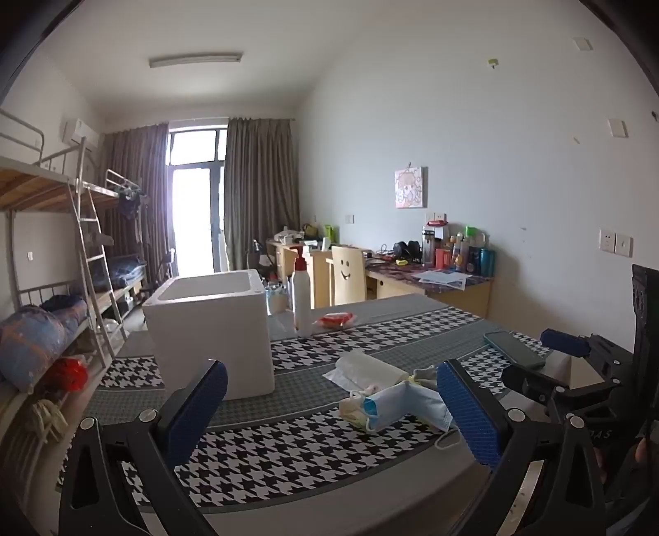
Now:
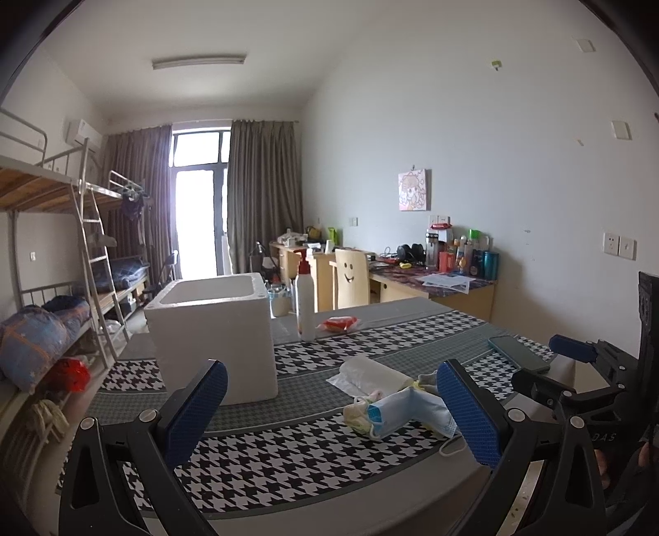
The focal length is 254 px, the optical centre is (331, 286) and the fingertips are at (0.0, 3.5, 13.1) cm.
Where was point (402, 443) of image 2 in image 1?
[398, 436]
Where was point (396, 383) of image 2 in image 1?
[392, 377]
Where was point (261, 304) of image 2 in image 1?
[258, 300]
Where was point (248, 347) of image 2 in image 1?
[244, 343]
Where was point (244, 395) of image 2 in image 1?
[242, 391]
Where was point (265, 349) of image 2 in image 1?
[262, 345]
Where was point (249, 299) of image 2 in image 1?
[246, 295]
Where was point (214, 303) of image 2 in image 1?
[211, 299]
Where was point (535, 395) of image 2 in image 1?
[526, 390]
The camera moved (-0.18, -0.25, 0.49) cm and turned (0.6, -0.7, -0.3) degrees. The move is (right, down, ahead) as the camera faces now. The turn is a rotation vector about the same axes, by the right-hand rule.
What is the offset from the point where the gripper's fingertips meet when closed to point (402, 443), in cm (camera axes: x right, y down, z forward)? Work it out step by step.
Same point in image 1: (398, 436)
Lens distortion: too large to triangulate
Depth by eye ≈ 26.0 cm
Right of the camera ≈ 8.7 cm
Down from the camera ≈ 19.1 cm
From the fingertips = (right, down, depth) − fingertips = (8.7, 19.1, 26.0) − (0.0, 3.5, 13.1) = (8.7, 15.6, 12.9) cm
Between the fingers? no
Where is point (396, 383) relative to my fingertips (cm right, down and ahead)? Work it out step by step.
Same point in image 1: (392, 377)
Lens distortion: small
With the camera's turn undone = (392, 377) rotated by (-0.6, 0.7, 0.3) degrees = (395, 381)
Disparity in y = 381 − 383 = -2 px, too small to triangulate
Depth by eye ≈ 35.0 cm
Right of the camera ≈ 9.7 cm
Down from the camera ≈ 14.3 cm
From the fingertips = (right, down, depth) − fingertips = (9.7, 14.3, 35.0) − (0.0, 3.5, 13.1) = (9.7, 10.8, 21.9) cm
Between the fingers? no
